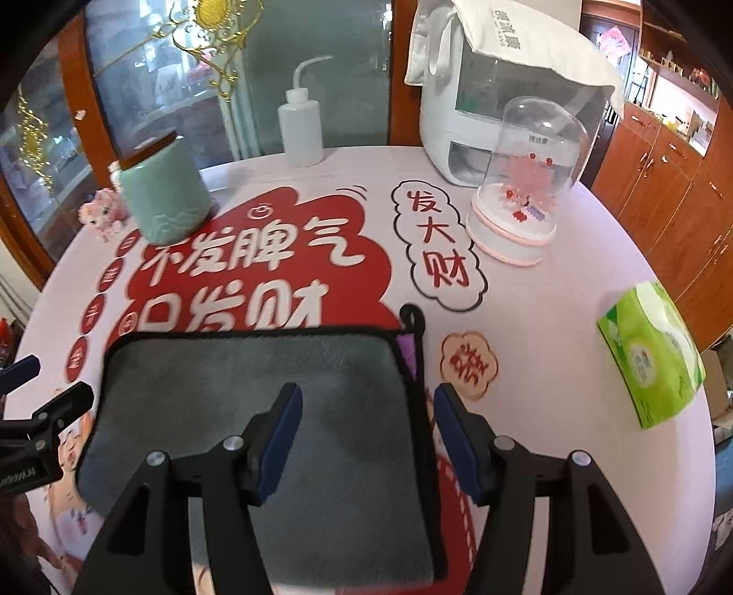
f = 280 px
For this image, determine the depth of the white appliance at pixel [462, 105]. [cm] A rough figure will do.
around 25 cm
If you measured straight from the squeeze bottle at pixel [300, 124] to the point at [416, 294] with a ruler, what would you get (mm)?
around 306 mm
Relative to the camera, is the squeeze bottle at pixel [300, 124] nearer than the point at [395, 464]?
no
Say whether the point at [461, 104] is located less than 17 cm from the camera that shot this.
no
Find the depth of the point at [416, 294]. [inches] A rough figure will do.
around 10 in
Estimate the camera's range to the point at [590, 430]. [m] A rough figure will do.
around 0.17 m
